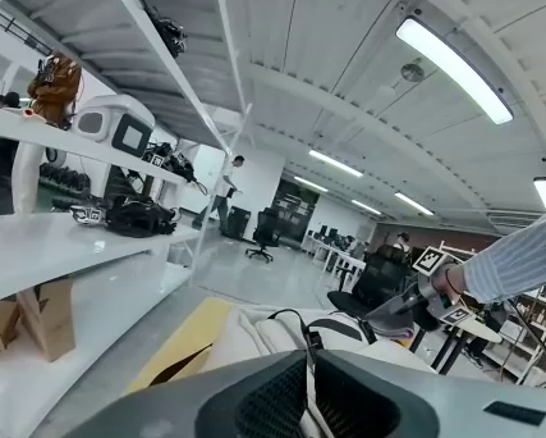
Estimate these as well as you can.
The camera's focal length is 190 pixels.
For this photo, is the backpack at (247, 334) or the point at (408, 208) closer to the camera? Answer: The backpack at (247, 334), I think.
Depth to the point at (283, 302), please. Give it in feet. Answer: Its depth is about 7.6 feet.
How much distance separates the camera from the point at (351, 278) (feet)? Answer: The depth is 10.8 feet.
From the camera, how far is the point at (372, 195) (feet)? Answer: About 15.7 feet from the camera.
